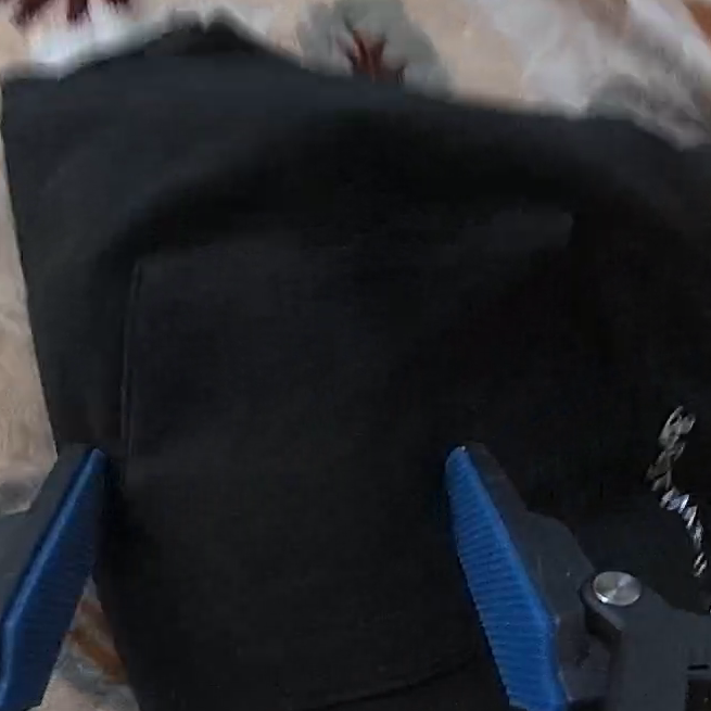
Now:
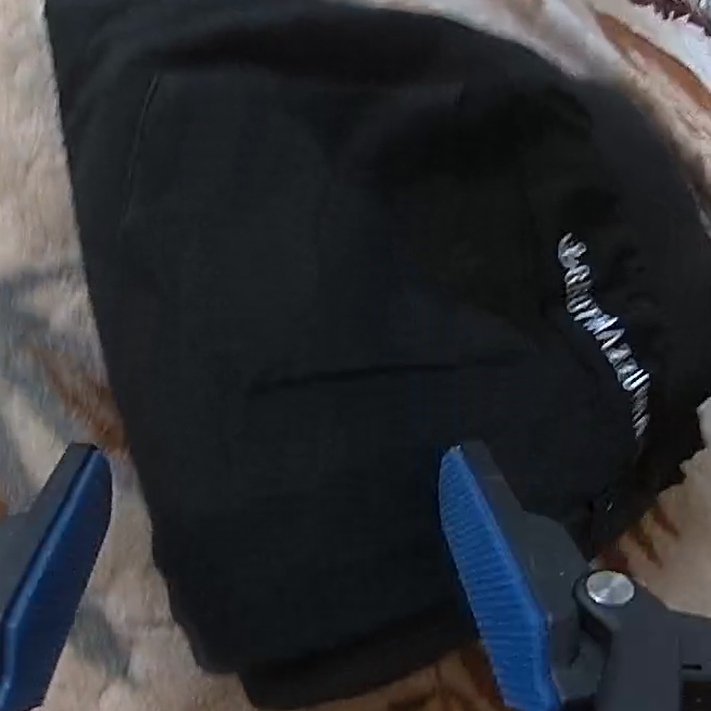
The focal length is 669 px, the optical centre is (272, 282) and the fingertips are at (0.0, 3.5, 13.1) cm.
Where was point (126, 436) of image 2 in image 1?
[132, 675]
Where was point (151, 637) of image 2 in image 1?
out of view
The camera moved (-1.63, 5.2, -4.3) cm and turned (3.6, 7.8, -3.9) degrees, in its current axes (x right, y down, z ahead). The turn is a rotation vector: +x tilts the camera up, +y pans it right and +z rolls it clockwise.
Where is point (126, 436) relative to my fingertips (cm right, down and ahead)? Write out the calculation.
Match in image 1: (132, 675)
Lens distortion: too large to triangulate
Estimated depth ≈ 14.3 cm
Right of the camera = (x - centre x) × depth / focal length = (126 - 272) × 14.3 / 669 = -3.1 cm
Down from the camera = (y - centre y) × depth / focal length = (436 - 282) × 14.3 / 669 = 3.3 cm
Offset = (right, down, depth) - fingertips = (-3.1, 3.3, 14.3) - (0.0, 3.5, 13.1) = (-3.1, -0.2, 1.2) cm
Between the fingers? maybe
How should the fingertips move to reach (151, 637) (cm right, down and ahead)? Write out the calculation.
Match in image 1: out of view, so can't triangulate
Estimated depth ≈ 13.6 cm
Right of the camera ≈ -2.8 cm
Down from the camera ≈ 8.1 cm
Offset = (right, down, depth) - fingertips = (-2.8, 8.1, 13.6) - (0.0, 3.5, 13.1) = (-2.8, 4.6, 0.5) cm
Between the fingers? no
